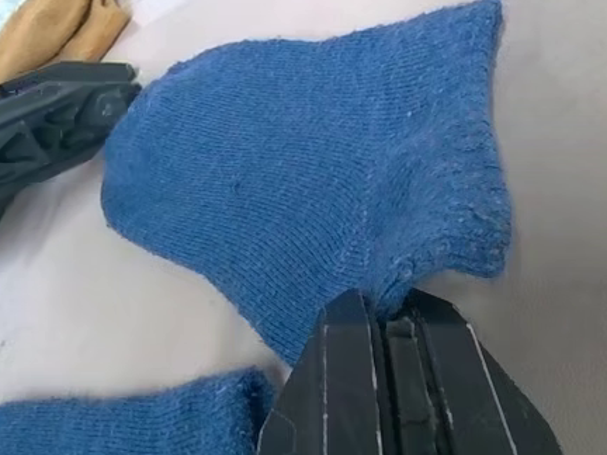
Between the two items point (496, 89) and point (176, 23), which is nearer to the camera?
point (496, 89)

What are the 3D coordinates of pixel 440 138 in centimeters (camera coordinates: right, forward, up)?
(2.6, 10.5, 1.7)

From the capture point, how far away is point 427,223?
89mm

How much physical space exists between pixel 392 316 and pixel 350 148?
0.167 feet

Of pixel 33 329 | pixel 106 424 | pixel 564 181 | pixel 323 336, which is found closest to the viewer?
pixel 323 336

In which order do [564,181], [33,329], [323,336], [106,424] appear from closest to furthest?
[323,336] < [564,181] < [106,424] < [33,329]

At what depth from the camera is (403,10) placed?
15.1 centimetres

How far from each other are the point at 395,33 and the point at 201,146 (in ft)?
0.20

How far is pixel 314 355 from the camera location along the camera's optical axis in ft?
0.23

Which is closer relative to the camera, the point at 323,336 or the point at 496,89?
the point at 323,336

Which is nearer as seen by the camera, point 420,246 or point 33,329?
point 420,246

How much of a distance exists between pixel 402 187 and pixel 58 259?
14.4cm

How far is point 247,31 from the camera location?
0.20 m

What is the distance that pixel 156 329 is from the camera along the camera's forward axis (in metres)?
0.15

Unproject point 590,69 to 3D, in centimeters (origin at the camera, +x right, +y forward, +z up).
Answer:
(5.7, 10.8, 3.1)

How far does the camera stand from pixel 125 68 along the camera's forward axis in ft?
0.69

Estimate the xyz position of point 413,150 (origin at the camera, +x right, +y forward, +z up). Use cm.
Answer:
(2.2, 10.9, 1.5)

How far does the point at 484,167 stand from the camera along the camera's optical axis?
97 mm

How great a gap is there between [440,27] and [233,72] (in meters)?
0.06

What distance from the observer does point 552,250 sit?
0.303ft

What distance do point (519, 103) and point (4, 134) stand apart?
16.2cm

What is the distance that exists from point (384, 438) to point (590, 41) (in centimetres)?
9.4

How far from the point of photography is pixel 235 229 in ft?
0.43
